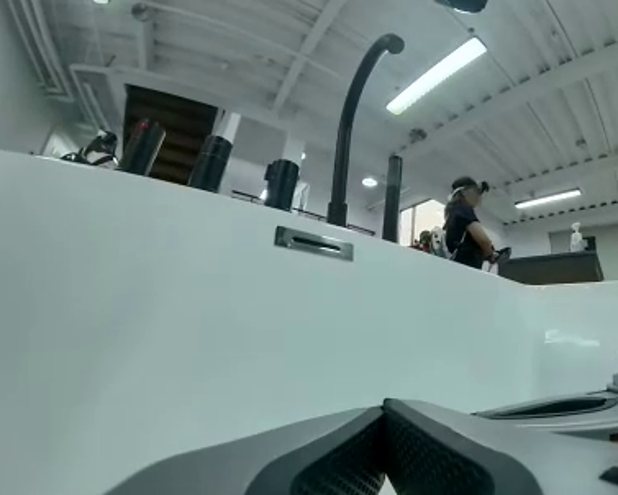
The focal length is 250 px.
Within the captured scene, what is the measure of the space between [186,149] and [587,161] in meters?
5.859

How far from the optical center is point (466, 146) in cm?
290.3

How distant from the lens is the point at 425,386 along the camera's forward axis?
333 millimetres

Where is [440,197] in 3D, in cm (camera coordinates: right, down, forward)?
(228.8, -96.6, 398.3)

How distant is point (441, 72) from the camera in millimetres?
1724

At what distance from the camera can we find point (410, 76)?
2201 mm

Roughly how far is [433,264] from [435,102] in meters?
2.899

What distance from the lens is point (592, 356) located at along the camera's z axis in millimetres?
314

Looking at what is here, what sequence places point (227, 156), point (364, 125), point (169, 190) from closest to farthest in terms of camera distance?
point (169, 190) → point (227, 156) → point (364, 125)

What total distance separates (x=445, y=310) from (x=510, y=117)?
3212 millimetres

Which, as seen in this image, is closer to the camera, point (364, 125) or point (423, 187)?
point (364, 125)

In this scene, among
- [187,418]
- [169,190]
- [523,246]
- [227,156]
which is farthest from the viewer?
[523,246]

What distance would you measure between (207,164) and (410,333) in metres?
0.374

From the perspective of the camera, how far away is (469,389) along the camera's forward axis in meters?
0.363

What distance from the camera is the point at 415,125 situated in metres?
2.863

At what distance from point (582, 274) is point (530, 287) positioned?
0.398 metres

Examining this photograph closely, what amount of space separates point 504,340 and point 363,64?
2.144 ft

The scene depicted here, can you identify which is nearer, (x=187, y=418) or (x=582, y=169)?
(x=187, y=418)

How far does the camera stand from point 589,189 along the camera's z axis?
2466 mm

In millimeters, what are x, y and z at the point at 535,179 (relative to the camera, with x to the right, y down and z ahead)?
(3569, -1282, 2896)

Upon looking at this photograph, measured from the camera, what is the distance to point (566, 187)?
268.0cm

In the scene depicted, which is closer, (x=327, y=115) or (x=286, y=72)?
(x=286, y=72)

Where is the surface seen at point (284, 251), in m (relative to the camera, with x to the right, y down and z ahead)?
(-0.031, 0.005, 0.316)
